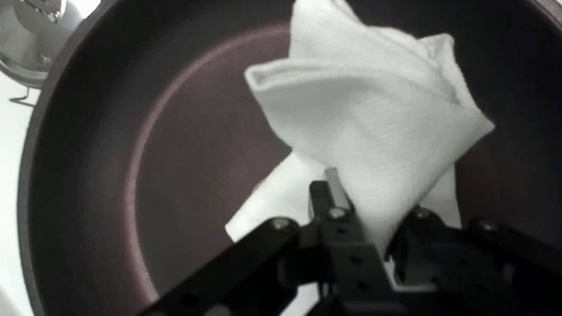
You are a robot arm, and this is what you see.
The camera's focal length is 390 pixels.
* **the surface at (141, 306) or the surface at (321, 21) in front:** the surface at (321, 21)
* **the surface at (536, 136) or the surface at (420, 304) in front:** the surface at (420, 304)
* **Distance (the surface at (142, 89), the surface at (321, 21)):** 5.8 inches
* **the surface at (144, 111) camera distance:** 10.2 inches
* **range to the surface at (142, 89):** 10.0 inches
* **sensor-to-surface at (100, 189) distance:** 10.4 inches
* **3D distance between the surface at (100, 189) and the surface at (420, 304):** 9.1 inches
